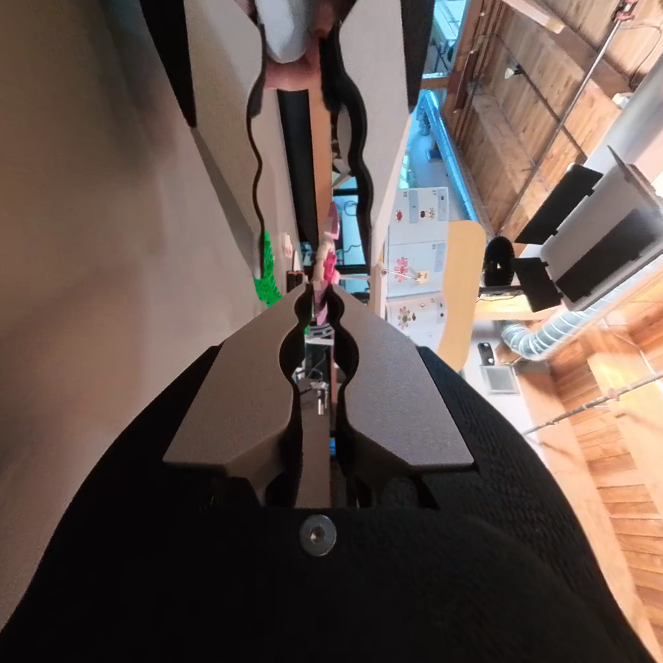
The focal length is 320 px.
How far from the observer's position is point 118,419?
11.7 centimetres

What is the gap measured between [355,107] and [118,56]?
3.67 inches

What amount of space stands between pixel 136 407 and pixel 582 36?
523.8 cm

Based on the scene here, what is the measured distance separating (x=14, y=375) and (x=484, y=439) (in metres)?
0.114

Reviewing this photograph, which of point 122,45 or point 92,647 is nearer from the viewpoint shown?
point 92,647

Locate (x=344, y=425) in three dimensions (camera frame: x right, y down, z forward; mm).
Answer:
(3, 22, 75)

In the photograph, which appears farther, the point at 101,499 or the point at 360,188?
the point at 360,188

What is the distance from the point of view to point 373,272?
575mm

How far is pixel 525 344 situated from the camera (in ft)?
10.601

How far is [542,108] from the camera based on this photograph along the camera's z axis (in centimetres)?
400.0

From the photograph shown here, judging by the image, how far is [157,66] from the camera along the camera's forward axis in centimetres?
14.0

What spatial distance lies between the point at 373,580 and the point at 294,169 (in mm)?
653

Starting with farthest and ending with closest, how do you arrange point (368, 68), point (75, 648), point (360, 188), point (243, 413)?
1. point (360, 188)
2. point (368, 68)
3. point (243, 413)
4. point (75, 648)

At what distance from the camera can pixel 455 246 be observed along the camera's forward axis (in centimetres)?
60.0

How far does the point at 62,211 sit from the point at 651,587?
15.156ft

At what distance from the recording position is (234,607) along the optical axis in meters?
0.045

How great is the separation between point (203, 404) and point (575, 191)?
93.3 cm

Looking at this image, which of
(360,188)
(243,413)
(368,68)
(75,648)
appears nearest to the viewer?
(75,648)

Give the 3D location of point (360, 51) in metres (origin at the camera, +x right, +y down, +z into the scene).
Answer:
(0.011, -0.103, 0.111)

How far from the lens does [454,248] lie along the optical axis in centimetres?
60.2

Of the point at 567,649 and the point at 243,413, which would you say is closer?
the point at 567,649

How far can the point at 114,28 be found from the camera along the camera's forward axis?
11.2cm

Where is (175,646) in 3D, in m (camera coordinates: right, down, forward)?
(-0.020, 0.039, 0.041)
